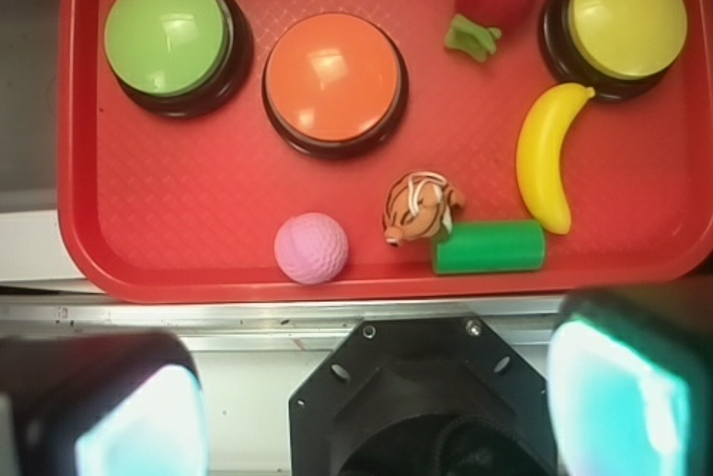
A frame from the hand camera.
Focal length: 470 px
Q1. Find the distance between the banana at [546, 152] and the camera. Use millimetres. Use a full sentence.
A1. In this image, the depth of the banana at [546, 152] is roughly 270 mm.

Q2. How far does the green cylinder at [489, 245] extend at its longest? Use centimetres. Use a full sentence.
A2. End to end, the green cylinder at [489, 245] spans about 6.2 cm.

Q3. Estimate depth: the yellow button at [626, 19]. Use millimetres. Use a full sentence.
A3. The z-distance from the camera to the yellow button at [626, 19] is 256 mm.

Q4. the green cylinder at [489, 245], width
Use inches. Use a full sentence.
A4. The real-world width of the green cylinder at [489, 245] is close to 1.2 in.

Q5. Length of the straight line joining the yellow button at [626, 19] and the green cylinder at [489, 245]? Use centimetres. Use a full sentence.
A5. As the crow flies, the yellow button at [626, 19] to the green cylinder at [489, 245] is 14.8 cm.

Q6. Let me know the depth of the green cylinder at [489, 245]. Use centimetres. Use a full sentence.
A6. Looking through the camera, the green cylinder at [489, 245] is about 26.5 cm away.

